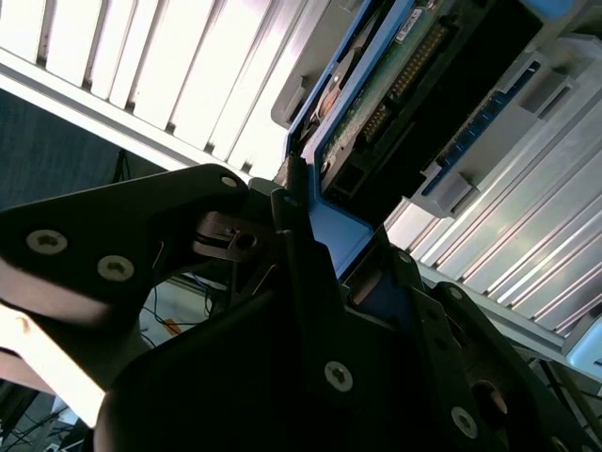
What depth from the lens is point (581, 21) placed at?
284 millimetres

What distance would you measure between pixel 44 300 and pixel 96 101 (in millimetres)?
333

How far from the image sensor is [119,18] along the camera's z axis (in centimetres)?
30.2

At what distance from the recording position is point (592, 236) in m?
0.40

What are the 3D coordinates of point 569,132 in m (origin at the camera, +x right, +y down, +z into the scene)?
(0.248, -0.084, 0.339)

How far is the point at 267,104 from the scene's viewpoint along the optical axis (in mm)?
336

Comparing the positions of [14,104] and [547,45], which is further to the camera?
[14,104]

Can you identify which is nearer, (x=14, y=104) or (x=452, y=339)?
(x=452, y=339)

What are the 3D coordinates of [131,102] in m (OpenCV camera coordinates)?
(-0.155, -0.112, 0.341)

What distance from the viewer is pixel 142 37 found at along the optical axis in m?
0.31

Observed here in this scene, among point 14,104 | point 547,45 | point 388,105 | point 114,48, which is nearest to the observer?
point 388,105

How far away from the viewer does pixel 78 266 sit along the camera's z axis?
6.7 centimetres

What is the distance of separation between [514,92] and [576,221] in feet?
0.61

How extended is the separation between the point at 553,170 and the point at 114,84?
0.42 metres

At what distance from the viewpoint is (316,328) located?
72 mm

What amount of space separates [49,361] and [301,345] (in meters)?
0.05

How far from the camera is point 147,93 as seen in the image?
0.33m

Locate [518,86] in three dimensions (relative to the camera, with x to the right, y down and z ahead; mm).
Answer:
(173, -108, 290)

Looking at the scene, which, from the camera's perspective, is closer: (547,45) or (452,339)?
(452,339)

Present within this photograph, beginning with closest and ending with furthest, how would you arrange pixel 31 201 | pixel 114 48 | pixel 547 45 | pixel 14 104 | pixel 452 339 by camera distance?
pixel 452 339 < pixel 547 45 < pixel 114 48 < pixel 14 104 < pixel 31 201

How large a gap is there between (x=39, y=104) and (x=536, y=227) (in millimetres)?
508

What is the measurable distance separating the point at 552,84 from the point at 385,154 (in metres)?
0.27

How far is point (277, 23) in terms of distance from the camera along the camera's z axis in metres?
0.30
